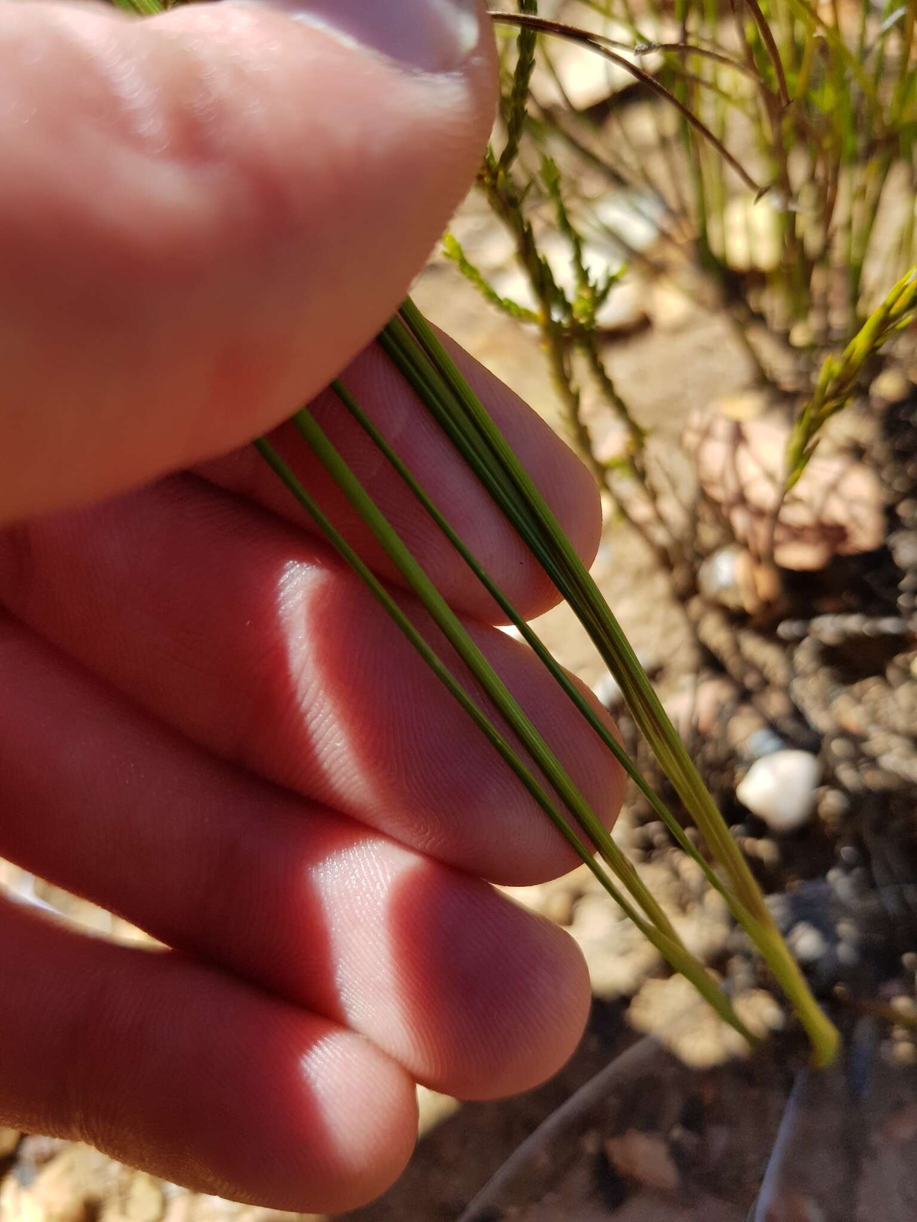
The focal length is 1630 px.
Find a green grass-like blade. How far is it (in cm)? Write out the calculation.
Location: (615, 655)
Endpoints: (408, 307), (835, 1052)
Apparent size = √((835 - 408)² + (1052 - 307)²) = 859 px
Physical size ≈ 7.9 cm
Distance from the camera = focal length × physical size / apparent size = 1630 × 7.9 / 859 = 15.0 cm
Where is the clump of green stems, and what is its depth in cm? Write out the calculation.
Location: (604, 637)
Endpoints: (384, 332), (818, 1058)
Apparent size = √((818 - 384)² + (1058 - 332)²) = 846 px
Physical size ≈ 7.7 cm
Distance from the camera = focal length × physical size / apparent size = 1630 × 7.7 / 846 = 14.8 cm
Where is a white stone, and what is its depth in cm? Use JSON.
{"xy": [781, 790], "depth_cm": 19.0}
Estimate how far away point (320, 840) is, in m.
0.173
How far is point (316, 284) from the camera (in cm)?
12.2
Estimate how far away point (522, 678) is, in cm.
17.0
